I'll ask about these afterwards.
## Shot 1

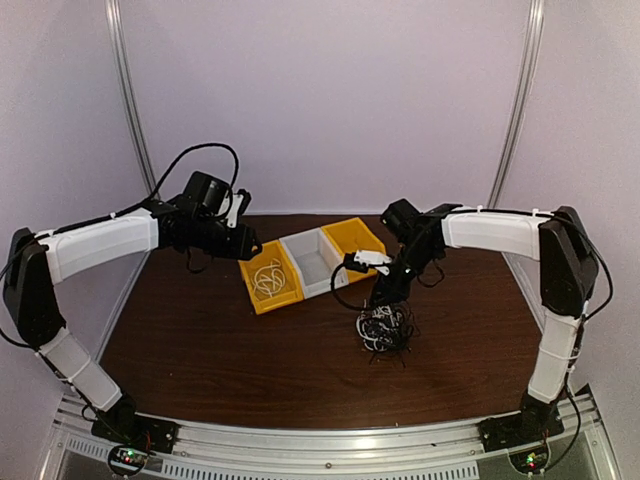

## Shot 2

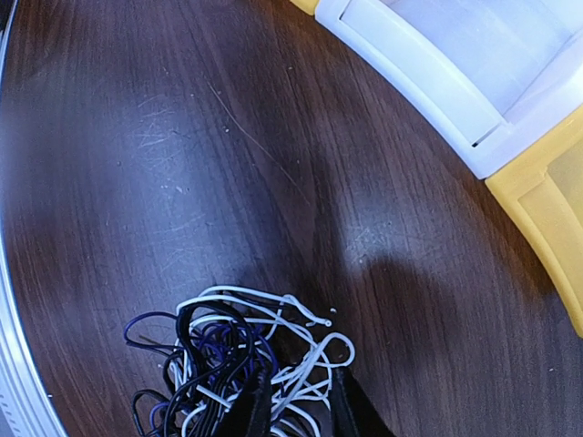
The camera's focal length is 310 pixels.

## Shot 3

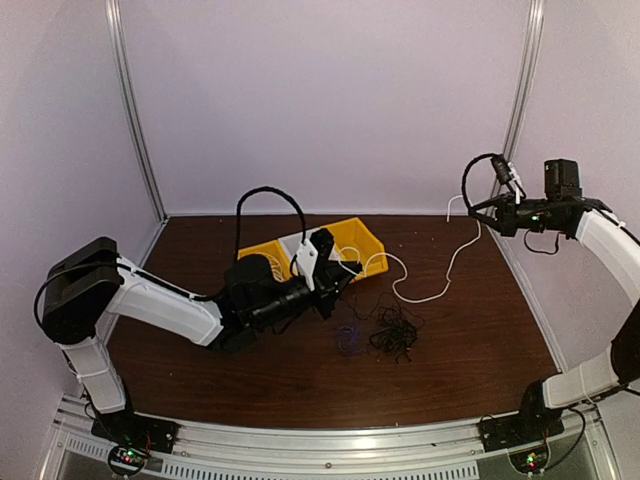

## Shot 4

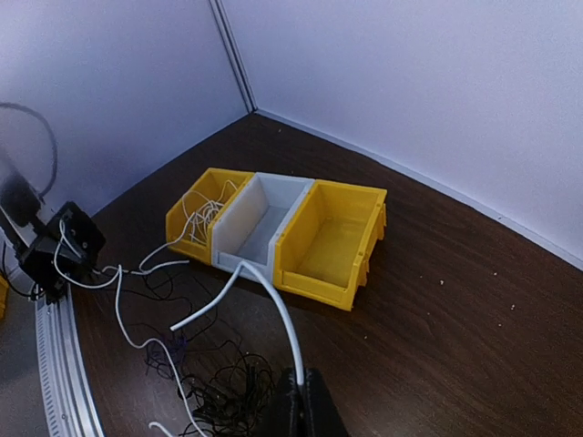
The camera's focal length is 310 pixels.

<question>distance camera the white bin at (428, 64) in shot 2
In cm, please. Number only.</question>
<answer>12</answer>
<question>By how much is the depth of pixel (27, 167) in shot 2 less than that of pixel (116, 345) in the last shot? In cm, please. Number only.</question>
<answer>25</answer>
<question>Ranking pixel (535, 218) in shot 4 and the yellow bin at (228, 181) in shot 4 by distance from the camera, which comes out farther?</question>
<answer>yellow bin at (228, 181) in shot 4</answer>
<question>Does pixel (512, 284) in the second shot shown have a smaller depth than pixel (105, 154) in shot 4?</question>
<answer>Yes</answer>
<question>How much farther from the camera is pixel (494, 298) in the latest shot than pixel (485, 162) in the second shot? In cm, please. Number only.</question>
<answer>24</answer>
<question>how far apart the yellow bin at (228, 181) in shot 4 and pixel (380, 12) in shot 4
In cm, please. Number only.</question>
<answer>42</answer>
